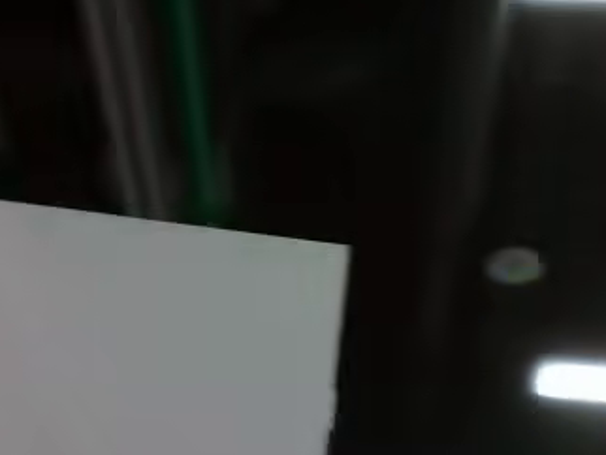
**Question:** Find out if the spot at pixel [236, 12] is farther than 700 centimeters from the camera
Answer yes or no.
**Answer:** No.

